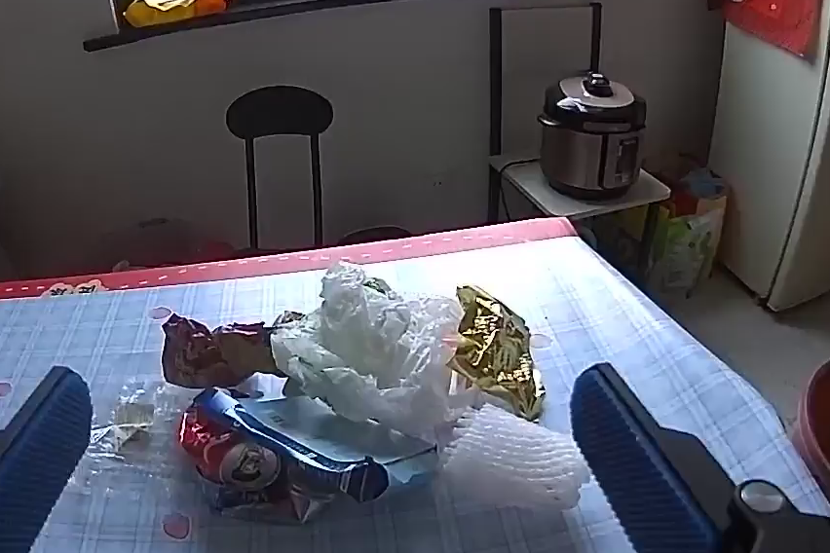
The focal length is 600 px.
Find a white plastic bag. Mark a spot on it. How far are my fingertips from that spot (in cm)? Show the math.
Where the fingertips would meet: at (332, 363), depth ≈ 13.1 cm
White plastic bag: at (372, 353), depth ≈ 47.6 cm
Forward = object depth − fingertip depth = 47.6 − 13.1 = 34.5 cm
Right of the fingertips ≈ 3.2 cm
Down from the fingertips ≈ 8.4 cm
Straight-line distance = √(forward² + right² + down²) = √(34.5² + 3.2² + 8.4²) = 35.7 cm
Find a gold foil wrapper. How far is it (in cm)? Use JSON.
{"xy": [491, 357], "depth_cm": 51.4}
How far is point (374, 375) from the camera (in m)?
0.47
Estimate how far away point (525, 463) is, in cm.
41.1
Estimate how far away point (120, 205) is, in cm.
152.4
